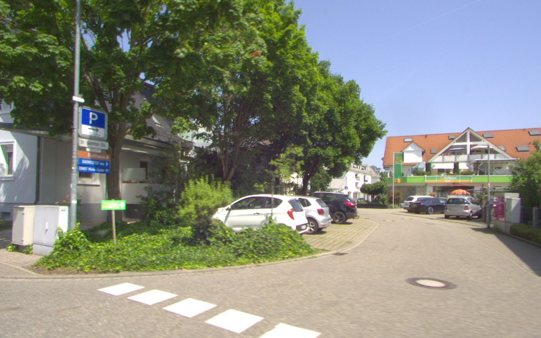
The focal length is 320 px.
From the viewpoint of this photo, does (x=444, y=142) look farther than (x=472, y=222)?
Yes

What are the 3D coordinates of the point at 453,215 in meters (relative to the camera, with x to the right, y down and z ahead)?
(13.01, 3.22, 22.99)

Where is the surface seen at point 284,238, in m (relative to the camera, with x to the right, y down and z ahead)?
(0.34, 1.65, 7.89)

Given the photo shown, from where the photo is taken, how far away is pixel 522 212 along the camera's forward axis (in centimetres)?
1449

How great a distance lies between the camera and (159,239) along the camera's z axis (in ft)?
26.0

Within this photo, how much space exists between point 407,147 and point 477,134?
9.30 meters

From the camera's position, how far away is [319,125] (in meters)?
19.0

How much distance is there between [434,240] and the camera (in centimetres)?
1126

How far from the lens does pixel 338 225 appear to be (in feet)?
53.7

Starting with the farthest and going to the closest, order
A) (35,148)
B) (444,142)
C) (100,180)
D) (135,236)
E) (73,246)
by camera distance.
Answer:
(444,142) → (100,180) → (35,148) → (135,236) → (73,246)

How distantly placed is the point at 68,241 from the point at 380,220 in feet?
60.8

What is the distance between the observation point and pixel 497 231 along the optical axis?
15.1 meters

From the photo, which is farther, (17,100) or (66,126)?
(66,126)

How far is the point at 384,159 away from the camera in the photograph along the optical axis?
53168 mm

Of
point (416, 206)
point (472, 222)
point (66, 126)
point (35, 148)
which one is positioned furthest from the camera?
point (416, 206)

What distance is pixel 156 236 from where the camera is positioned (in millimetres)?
8523

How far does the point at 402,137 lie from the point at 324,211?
167 ft

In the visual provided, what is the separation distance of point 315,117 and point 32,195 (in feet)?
41.3

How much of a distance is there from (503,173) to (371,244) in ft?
124

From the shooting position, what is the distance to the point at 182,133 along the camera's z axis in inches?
422

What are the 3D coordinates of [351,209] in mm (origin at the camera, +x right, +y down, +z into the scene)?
(4353, 2142, 17376)

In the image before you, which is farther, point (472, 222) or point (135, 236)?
point (472, 222)

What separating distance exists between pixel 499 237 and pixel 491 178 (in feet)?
101
